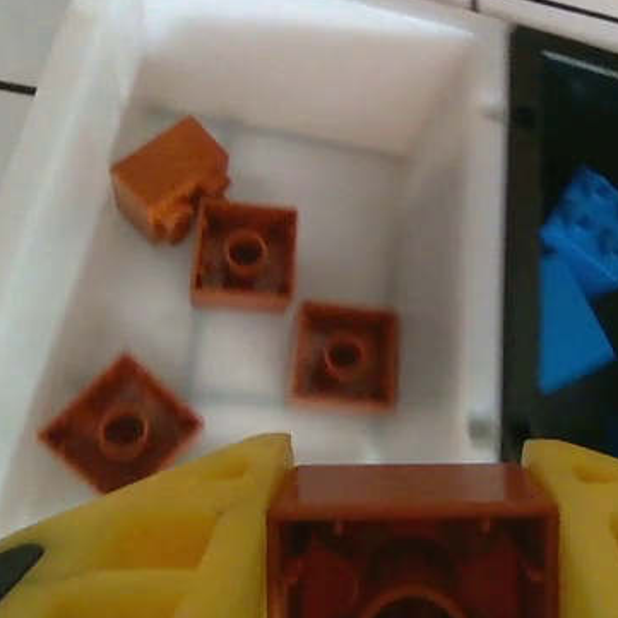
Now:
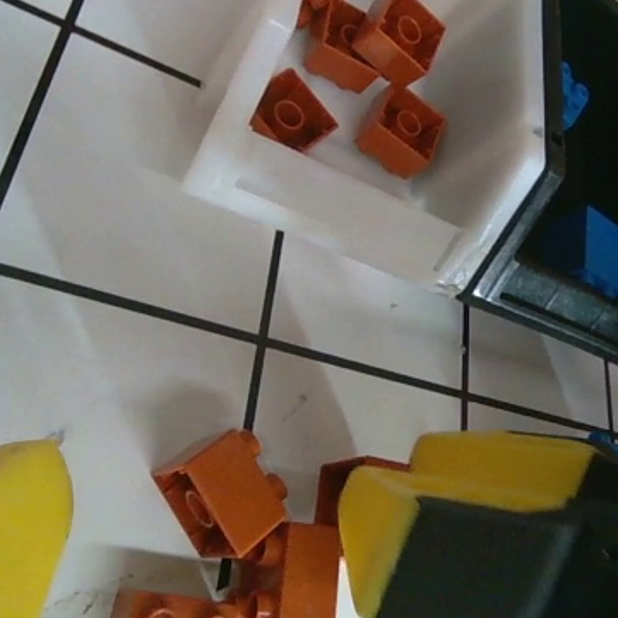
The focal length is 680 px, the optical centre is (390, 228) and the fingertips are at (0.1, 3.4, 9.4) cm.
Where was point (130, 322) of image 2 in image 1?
out of view
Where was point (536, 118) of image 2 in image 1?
[482, 400]
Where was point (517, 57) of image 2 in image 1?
[458, 281]
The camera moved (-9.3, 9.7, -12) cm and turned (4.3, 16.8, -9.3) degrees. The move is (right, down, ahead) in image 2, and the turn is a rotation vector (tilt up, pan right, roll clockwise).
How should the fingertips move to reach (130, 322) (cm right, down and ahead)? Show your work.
Match in image 1: out of view, so can't triangulate
Depth ≈ 23.0 cm
Right of the camera = (x - centre x) · depth / focal length = (130 - 390) · 23.0 / 680 = -8.8 cm
Down from the camera = (y - centre y) · depth / focal length = (322 - 228) · 23.0 / 680 = 3.2 cm
From the fingertips = (right, down, depth) - fingertips = (-8.8, 3.2, 23.0) - (0.1, 3.4, 9.4) = (-8.9, -0.2, 13.6) cm
Would the fingertips close on that exact spot? no
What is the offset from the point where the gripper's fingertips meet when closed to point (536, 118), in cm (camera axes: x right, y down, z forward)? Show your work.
Match in image 1: (482, 400)
Lens distortion: small
With the camera's turn undone = (482, 400) rotated by (-4.3, -16.8, 9.3) degrees = (247, 454)
Disparity in y = 454 - 118 = 336 px
Pixels from centre = 454 - 228 = 226 px
Depth = (focal length · move down - pixels from centre · move ahead) / disparity = (680 · 9.7 - 226 · (-12)) / 336 = (6596 - (-2712)) / 336 = 9308 / 336 = 27.7 cm
Right of the camera = (x - centre x) · depth / focal length = (536 - 390) · 27.7 / 680 = 5.9 cm
Down from the camera = (y - centre y) · depth / focal length = (118 - 228) · 27.7 / 680 = -4.5 cm
From the fingertips = (right, down, depth) - fingertips = (5.9, -4.5, 27.7) - (0.1, 3.4, 9.4) = (5.8, -7.9, 18.3) cm
Would the fingertips close on that exact spot? no
